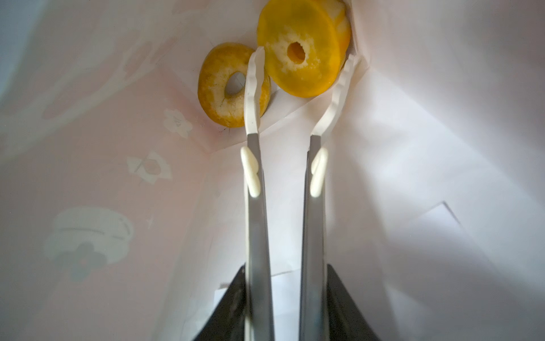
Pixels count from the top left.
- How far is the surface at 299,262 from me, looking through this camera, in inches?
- 5.7 inches
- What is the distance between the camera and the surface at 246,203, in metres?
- 0.093 metres
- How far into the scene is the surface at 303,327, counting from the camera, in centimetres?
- 6.6 centimetres
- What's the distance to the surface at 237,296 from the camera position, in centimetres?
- 7.1 centimetres
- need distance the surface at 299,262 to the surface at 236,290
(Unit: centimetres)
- 8.1 centimetres
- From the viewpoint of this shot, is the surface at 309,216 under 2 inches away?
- nope
